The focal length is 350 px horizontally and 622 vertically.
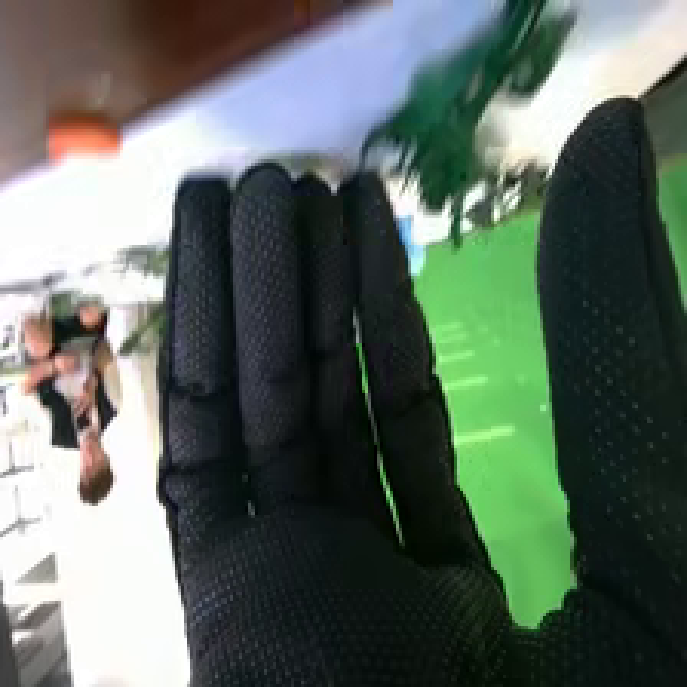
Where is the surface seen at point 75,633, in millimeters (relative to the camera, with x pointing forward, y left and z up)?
(2896, 2291, -1386)

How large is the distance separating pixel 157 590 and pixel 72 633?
844 mm

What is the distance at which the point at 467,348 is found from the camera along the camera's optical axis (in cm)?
130.6

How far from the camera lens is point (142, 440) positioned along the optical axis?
8.975 ft

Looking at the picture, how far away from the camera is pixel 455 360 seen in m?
1.327

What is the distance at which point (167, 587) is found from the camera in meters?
2.766

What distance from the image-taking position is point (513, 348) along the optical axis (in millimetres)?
1235

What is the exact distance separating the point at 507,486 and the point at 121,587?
9.881 ft

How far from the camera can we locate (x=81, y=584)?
2.865m

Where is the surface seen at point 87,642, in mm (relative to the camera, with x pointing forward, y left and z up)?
(2881, 2178, -1423)

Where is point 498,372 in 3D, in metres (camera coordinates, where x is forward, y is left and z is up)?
(1.260, -0.552, -0.065)

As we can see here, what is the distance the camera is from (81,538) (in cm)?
284.3

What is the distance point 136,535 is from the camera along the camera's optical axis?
2779 millimetres

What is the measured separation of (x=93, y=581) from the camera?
9.344 ft
